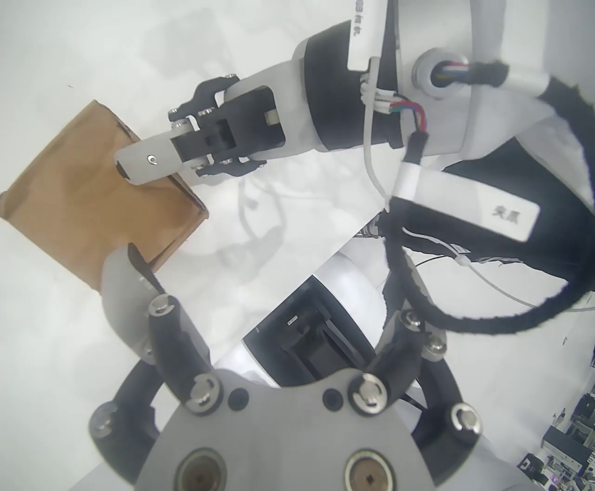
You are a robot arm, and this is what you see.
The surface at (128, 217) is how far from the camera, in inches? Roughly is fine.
I'd say 5in.
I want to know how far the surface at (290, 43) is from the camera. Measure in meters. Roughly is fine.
0.22m from the camera.
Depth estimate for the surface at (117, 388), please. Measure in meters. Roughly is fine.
0.21m, roughly.
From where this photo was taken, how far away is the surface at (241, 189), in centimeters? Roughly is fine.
Roughly 23cm from the viewpoint.
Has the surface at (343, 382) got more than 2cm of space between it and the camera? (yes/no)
Yes
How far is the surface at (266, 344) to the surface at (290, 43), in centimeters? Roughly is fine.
I get 74cm.
